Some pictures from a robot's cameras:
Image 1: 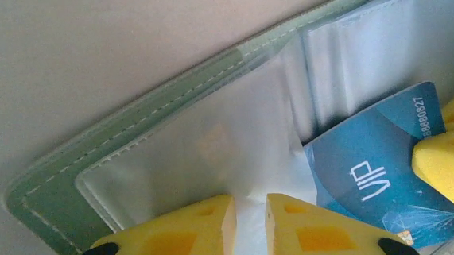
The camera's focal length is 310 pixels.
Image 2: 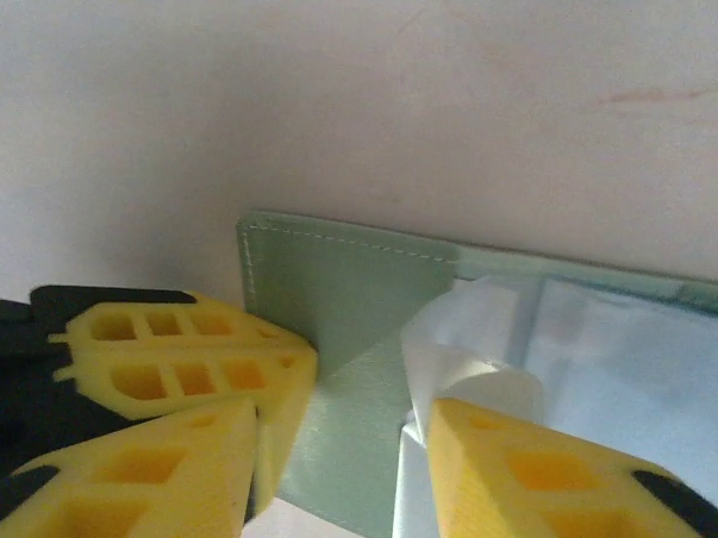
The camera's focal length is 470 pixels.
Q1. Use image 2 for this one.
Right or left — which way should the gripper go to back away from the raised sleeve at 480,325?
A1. left

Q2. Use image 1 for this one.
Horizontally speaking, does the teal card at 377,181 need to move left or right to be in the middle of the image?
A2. left

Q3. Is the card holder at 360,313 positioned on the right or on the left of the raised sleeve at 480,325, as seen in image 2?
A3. left

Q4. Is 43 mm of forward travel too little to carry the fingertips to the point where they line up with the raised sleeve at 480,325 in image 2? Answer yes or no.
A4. no

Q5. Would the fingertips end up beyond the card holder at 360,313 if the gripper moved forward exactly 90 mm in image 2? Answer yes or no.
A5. yes

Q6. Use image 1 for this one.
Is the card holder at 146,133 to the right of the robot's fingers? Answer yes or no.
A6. no

